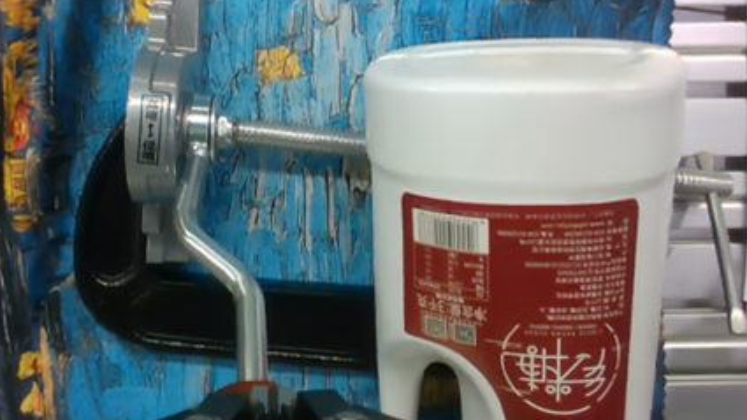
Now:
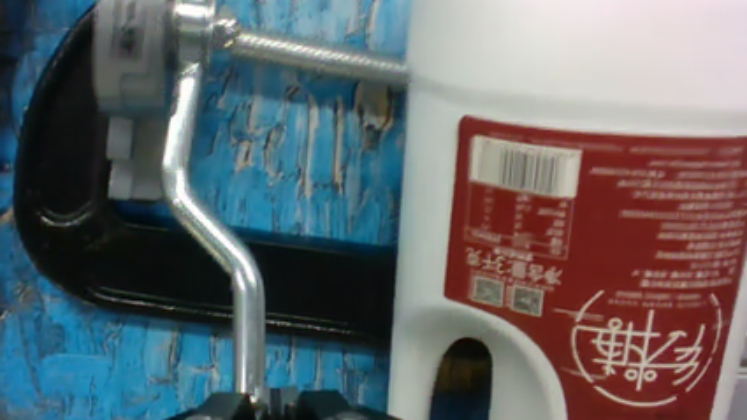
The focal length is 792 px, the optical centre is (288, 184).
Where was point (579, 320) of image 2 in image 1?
[504, 348]
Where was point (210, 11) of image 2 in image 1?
[211, 118]
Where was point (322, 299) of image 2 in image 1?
[326, 334]
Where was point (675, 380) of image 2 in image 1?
[587, 392]
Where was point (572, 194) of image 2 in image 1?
[486, 251]
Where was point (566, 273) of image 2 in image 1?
[490, 311]
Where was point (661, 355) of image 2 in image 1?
[572, 373]
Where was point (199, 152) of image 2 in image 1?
[218, 218]
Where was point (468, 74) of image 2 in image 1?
[403, 162]
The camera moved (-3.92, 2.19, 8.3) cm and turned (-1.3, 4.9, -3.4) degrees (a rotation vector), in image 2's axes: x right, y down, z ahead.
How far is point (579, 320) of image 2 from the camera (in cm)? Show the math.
Match in image 1: (504, 348)
Lens distortion: small
Corrected for the turn = (504, 348) rotated by (1.3, -4.9, 3.4) degrees = (423, 337)
Shift in x = 423 - 579 = -156 px
Pixels from centre = 423 - 288 = 135 px
Depth = (focal length * move right - pixels from centre * move ahead) / shift = (792 * (-3.92) - 135 * 8.3) / (-156) = (-3104.64 - 1120.5) / (-156) = -4225.14 / (-156) = 27.1 cm
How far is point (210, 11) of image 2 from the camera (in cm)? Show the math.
Match in image 1: (211, 118)
Lens distortion: small
Corrected for the turn = (211, 118) rotated by (1.3, -4.9, 3.4) degrees = (146, 92)
Shift in y = 92 - 11 = 81 px
Pixels from centre = 92 - 184 = -92 px
Depth = (focal length * move down - pixels from centre * move ahead) / shift = (792 * 2.19 - (-92) * 8.3) / 81 = (1734.48 - (-763.6)) / 81 = 2498.08 / 81 = 30.8 cm
